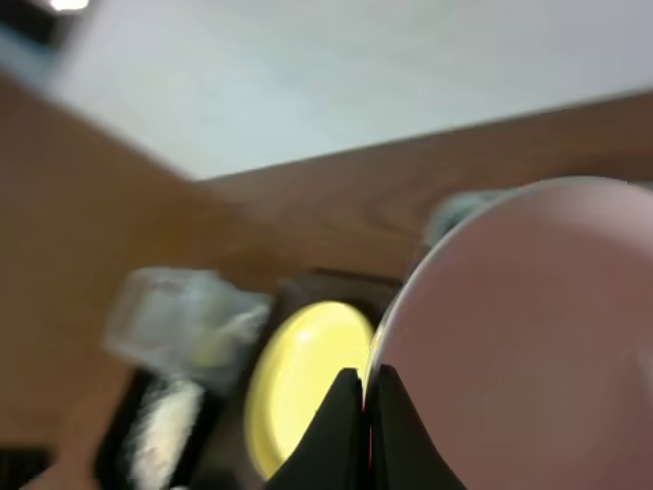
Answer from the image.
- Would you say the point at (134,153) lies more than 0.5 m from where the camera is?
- yep
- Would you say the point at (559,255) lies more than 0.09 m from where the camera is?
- yep
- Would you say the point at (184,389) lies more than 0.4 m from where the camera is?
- yep
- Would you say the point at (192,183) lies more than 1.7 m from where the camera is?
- nope
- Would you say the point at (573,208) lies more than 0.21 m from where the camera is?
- nope
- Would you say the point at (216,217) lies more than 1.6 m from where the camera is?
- nope
